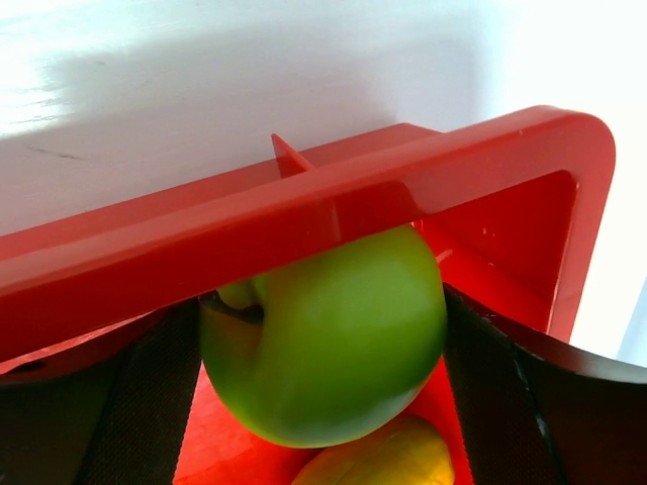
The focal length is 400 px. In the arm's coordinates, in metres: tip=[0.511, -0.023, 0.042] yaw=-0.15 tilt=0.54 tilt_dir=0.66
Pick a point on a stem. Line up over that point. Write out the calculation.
Stem: at (253, 313)
Spot straight below the gripper: (322, 292)
Offset right in the picture ≈ -0.030 m
Offset up in the picture ≈ 0.020 m (as if seen from straight overhead; perspective puts the point's pixel below the landing spot)
Picture right, in the arm's axes = (cos(yaw), sin(yaw)) = (cos(-0.15), sin(-0.15)) = (0.989, -0.149)
Picture up, in the arm's axes = (-sin(yaw), cos(yaw)) = (0.149, 0.989)
Move = offset right × picture right + offset up × picture up = -0.030 × (0.989, -0.149) + 0.020 × (0.149, 0.989) = (-0.027, 0.024) m
Target = tip + move = (0.511, -0.023) + (-0.027, 0.024) = (0.484, 0.001) m
Distance to move = √((-0.027)² + 0.024²) = 0.036 m
Lined up before moving (within 0.02 m)? 0.036 ≥ 0.02, so no
